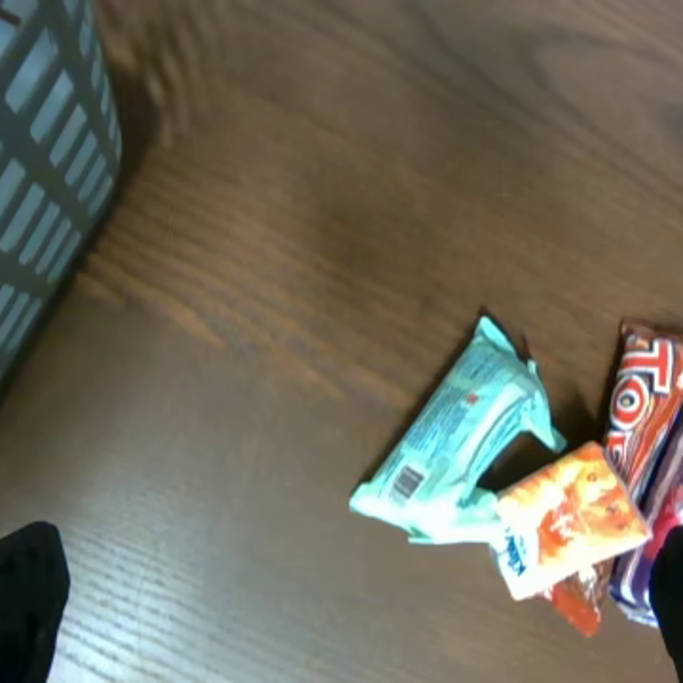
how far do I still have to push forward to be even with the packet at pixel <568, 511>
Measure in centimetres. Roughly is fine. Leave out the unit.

16

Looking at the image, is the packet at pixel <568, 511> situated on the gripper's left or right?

right

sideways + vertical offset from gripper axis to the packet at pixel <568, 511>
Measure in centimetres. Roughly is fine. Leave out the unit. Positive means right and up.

[10, -13]

